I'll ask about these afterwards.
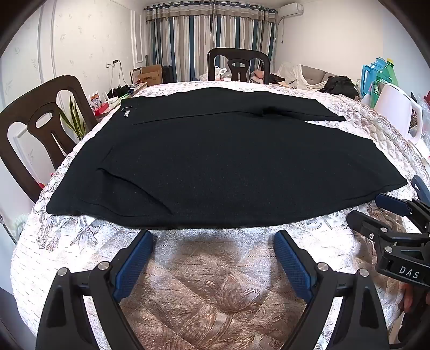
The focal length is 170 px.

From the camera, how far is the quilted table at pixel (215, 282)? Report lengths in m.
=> 0.095 metres.
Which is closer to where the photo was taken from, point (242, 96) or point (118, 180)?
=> Point (118, 180).
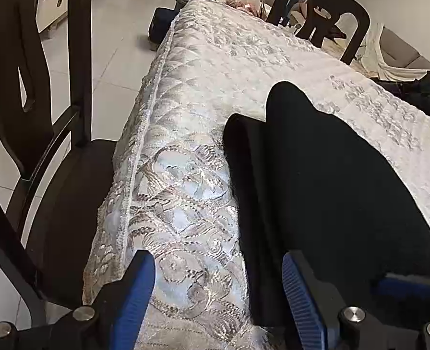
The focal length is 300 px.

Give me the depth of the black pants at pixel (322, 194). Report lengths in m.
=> 0.215 metres.
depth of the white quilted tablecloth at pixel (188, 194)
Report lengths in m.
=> 0.192 metres.
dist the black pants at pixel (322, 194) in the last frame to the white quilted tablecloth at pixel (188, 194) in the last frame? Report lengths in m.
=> 0.102 metres.
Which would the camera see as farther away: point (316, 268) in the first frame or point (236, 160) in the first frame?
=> Point (236, 160) in the first frame.
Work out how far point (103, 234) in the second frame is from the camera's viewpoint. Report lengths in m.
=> 0.174 metres.
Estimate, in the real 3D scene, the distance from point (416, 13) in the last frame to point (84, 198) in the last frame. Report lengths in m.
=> 3.433 metres.
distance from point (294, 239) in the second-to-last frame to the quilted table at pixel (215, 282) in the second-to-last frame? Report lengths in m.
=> 0.070 metres.
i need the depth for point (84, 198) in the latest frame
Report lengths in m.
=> 0.529 metres.
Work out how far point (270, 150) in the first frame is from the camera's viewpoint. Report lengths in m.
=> 0.187 metres.
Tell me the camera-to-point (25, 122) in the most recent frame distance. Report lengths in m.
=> 0.360 metres.
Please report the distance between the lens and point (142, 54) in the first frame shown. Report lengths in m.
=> 2.706 metres.
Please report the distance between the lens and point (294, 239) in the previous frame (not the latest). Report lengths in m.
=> 0.117 metres.
